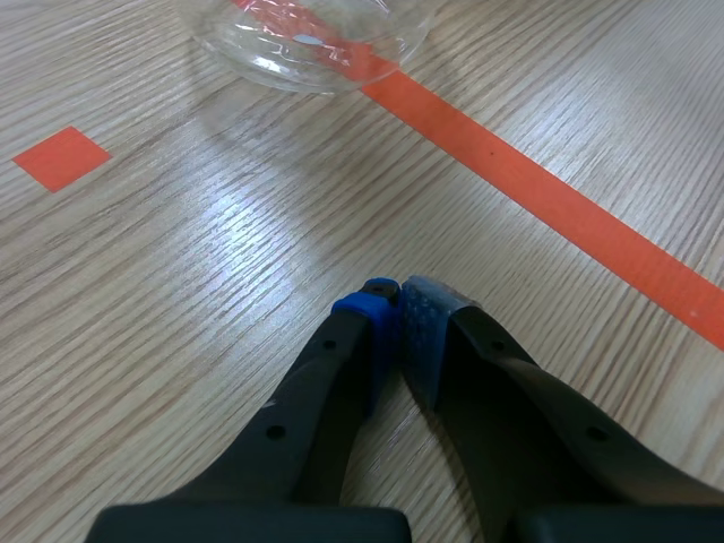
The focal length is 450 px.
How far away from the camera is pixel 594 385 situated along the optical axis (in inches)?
4.98

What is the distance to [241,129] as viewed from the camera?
0.509 ft

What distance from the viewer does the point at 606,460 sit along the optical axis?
6.1 cm

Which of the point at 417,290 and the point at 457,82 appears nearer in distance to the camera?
the point at 417,290

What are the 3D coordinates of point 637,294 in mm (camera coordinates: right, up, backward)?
(86, -4, -140)

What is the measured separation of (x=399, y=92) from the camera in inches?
6.72

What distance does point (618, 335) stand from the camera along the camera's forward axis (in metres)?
0.133

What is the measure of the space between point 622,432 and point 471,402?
0.032m

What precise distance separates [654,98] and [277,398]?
0.201 metres

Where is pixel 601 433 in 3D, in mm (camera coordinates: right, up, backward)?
(36, -23, -67)

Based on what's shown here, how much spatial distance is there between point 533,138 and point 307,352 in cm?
12.9

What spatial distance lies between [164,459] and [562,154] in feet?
0.538

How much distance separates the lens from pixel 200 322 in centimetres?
12.4

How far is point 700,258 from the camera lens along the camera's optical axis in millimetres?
150

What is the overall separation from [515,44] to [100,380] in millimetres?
202

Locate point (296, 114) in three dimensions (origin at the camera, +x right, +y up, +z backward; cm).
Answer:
(-2.5, 6.0, -16.1)

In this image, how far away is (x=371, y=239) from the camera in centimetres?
14.1

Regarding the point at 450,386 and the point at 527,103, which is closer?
the point at 450,386

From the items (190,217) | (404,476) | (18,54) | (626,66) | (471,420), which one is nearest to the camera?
(471,420)

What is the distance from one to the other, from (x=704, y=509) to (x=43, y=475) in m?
0.126

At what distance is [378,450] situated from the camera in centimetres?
11.7

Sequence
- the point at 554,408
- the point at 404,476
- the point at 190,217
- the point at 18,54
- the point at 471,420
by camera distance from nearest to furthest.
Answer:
the point at 554,408, the point at 471,420, the point at 404,476, the point at 190,217, the point at 18,54
